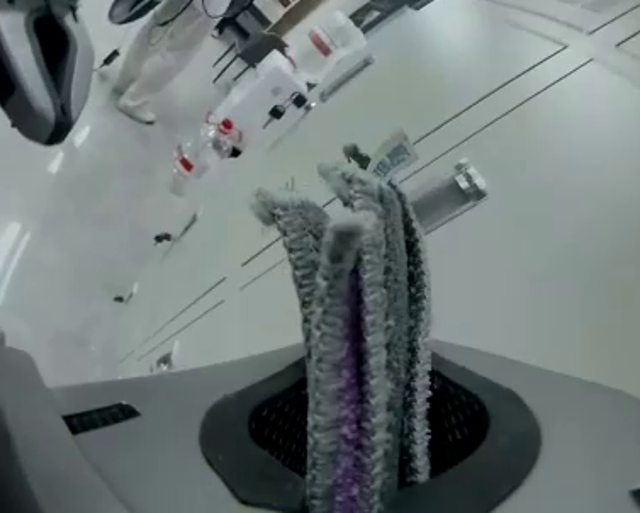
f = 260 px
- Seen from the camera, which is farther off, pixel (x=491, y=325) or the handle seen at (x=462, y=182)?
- The handle seen at (x=462, y=182) is farther.
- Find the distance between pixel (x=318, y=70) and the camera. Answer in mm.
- Looks like 1365 mm.
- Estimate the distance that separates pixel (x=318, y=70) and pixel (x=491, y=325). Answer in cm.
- Estimated: 173.2 cm.
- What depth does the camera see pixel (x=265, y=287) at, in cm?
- 27.6 cm, roughly.
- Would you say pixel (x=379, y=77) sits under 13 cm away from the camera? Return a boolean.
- false
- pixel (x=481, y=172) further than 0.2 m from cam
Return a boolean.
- false
